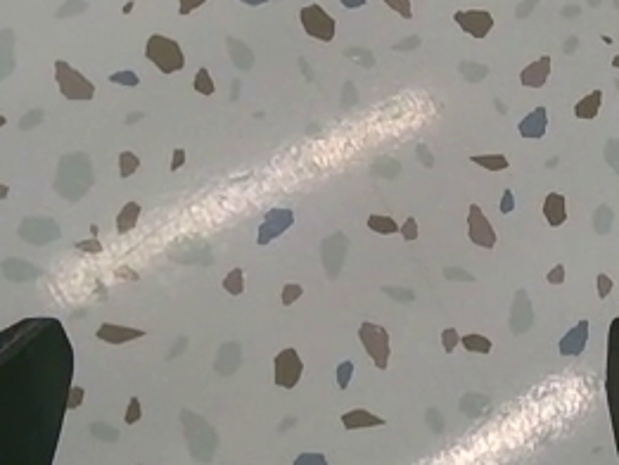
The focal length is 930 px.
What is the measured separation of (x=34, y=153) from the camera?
386 millimetres

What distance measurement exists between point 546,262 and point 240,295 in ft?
0.462

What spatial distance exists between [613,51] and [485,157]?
3.67 inches

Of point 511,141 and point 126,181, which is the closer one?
point 126,181

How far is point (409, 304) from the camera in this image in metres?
0.404

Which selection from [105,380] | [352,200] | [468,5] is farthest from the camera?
[468,5]

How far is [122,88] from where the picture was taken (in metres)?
0.397

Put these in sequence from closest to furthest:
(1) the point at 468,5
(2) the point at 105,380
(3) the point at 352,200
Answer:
(2) the point at 105,380
(3) the point at 352,200
(1) the point at 468,5

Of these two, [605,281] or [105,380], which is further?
[605,281]

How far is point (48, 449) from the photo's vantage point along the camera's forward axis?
143 millimetres

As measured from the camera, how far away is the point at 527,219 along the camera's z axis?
42.2cm

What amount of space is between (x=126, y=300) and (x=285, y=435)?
0.085m

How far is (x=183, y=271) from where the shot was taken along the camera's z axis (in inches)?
15.28

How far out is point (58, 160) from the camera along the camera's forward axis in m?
0.387

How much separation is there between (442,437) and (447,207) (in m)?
0.101

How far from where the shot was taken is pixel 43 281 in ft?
1.237

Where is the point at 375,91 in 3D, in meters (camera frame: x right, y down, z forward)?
(0.031, -0.065, 0.420)

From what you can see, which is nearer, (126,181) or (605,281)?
(126,181)

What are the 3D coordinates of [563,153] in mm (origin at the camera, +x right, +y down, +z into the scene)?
(121, -38, 432)

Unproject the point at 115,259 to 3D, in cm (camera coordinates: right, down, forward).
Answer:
(-7.8, 1.1, 38.4)

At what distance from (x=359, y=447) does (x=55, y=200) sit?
0.526 ft

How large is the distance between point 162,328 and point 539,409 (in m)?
0.167

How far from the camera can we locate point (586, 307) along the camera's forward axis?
0.420m
